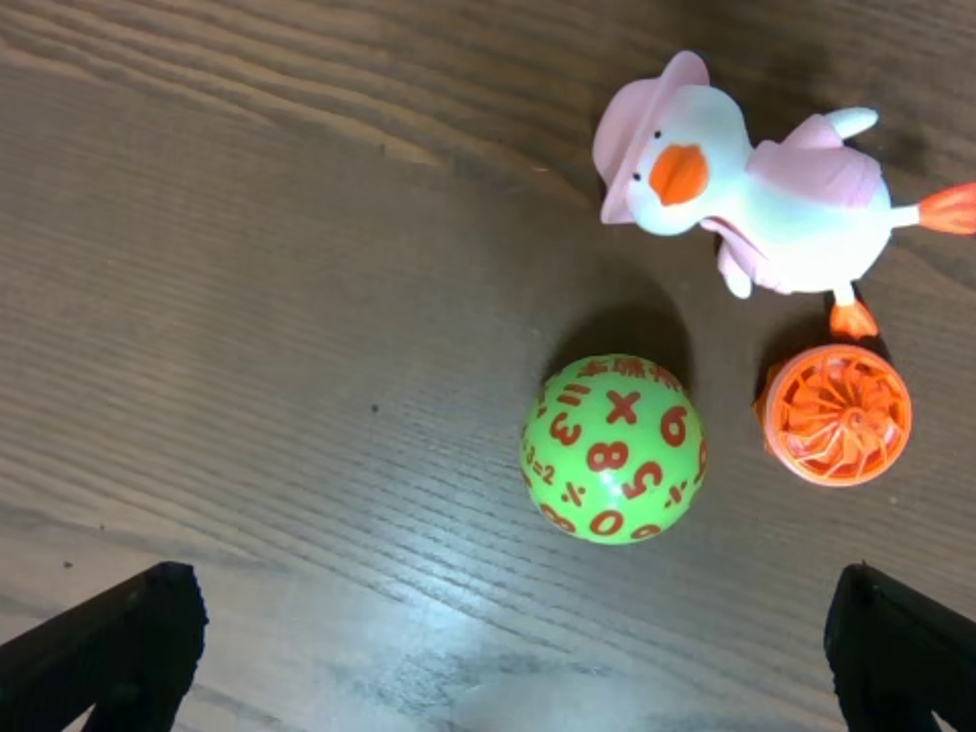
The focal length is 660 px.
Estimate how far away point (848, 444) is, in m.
0.24
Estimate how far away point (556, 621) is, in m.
0.28
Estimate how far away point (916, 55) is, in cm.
25.4
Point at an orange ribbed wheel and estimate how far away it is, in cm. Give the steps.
Pixel: (832, 413)
Edge pixels: (765, 437), (907, 393)
Size in pixels = √((907 - 765)² + (437 - 393)²) = 149 px
Real size ≈ 5.3 cm
Distance = focal length × real size / size in pixels = 660 × 5.3 / 149 = 23.5 cm
